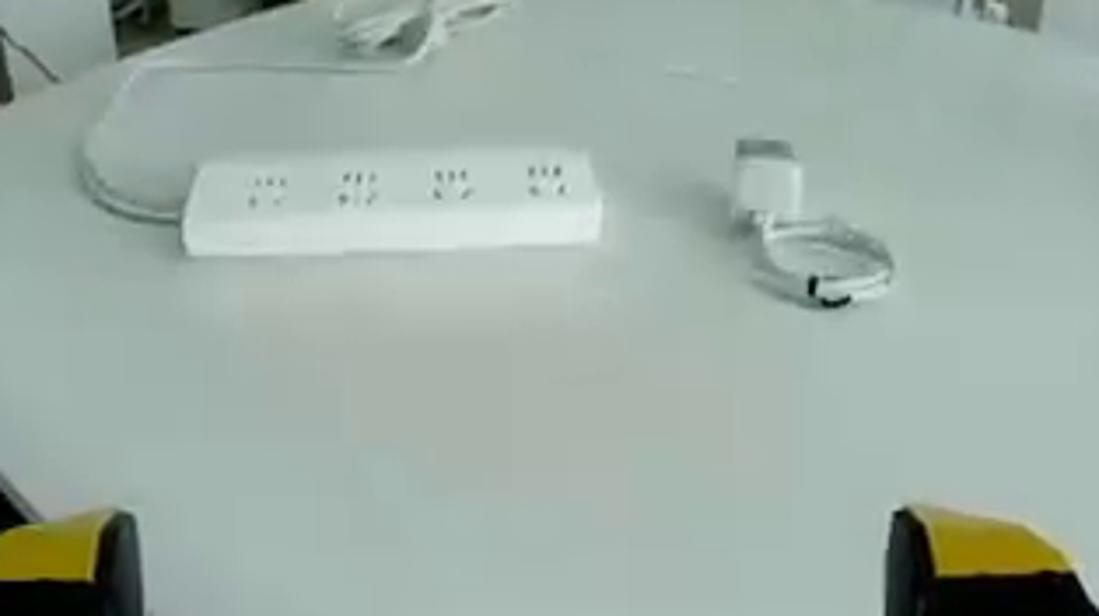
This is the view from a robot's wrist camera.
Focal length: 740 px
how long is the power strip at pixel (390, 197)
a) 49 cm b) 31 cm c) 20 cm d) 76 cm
c

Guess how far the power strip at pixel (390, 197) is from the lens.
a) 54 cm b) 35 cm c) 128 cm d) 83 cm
b

